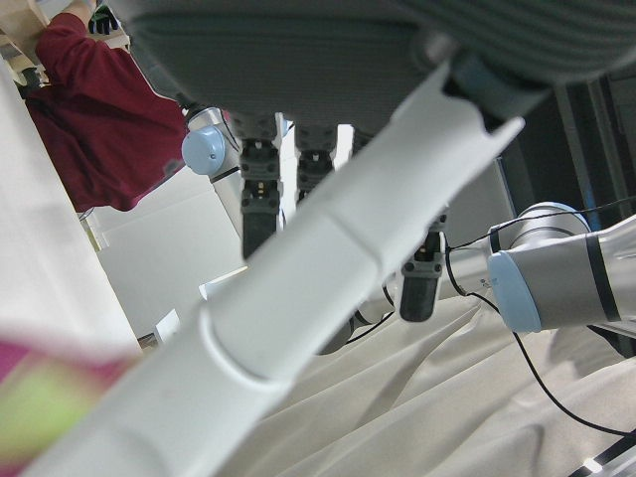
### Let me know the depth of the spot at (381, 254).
The depth of the spot at (381, 254) is 3.2 in.

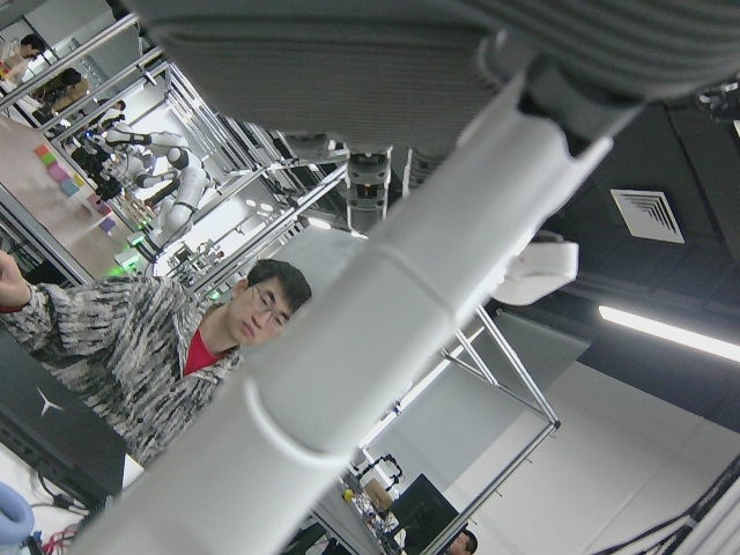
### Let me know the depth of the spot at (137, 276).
The depth of the spot at (137, 276) is 44.7 in.

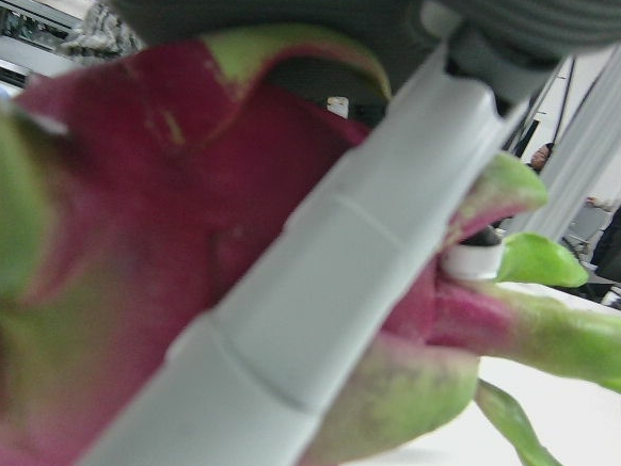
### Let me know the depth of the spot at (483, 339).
The depth of the spot at (483, 339) is 4.5 in.

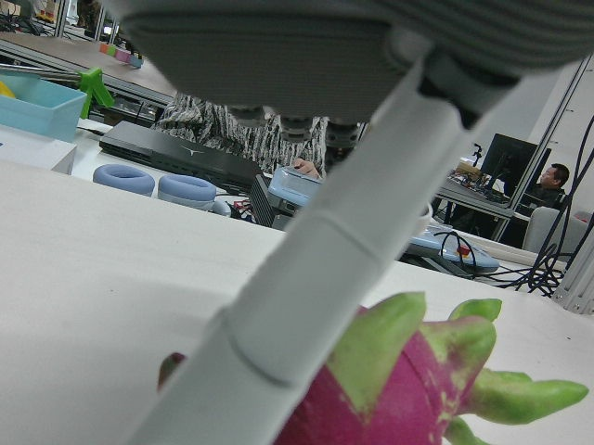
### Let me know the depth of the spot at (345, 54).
The depth of the spot at (345, 54) is 3.5 in.

